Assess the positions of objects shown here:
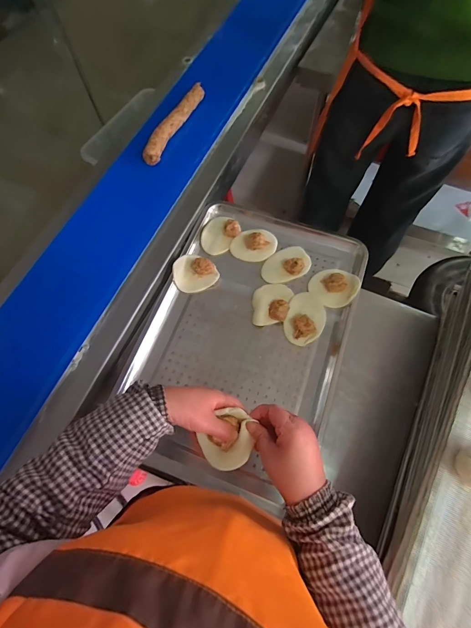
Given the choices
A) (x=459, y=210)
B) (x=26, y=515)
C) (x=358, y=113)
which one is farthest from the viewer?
(x=459, y=210)

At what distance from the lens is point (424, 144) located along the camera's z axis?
2.570ft

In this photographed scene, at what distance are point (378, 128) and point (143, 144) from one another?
58.4cm

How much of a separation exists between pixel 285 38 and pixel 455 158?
0.638 m

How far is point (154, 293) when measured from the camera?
0.664 m

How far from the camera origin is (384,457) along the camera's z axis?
556 millimetres

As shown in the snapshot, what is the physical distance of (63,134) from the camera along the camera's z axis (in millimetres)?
1141

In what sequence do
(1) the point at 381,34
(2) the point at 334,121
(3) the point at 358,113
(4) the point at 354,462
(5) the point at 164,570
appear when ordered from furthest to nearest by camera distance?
(2) the point at 334,121 → (3) the point at 358,113 → (1) the point at 381,34 → (4) the point at 354,462 → (5) the point at 164,570

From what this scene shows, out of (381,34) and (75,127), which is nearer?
(381,34)

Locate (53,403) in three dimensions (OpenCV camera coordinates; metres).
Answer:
(-0.327, 0.161, 0.560)

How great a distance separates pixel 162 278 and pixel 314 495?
0.495 meters

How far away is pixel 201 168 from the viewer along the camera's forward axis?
0.763m

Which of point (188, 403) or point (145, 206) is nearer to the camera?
point (188, 403)

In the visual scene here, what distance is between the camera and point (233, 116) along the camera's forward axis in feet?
2.733

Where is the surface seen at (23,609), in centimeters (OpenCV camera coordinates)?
(-12.1, 16.8, 17.7)

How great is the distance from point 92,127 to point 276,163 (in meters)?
0.925

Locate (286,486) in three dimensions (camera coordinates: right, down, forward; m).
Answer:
(0.056, 0.188, 0.339)

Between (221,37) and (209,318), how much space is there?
0.922 m

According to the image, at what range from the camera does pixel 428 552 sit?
15.07 inches

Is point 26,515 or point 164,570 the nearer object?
point 164,570

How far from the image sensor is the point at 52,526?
29.6 centimetres

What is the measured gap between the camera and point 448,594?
14.56 inches

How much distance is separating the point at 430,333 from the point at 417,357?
5.7cm
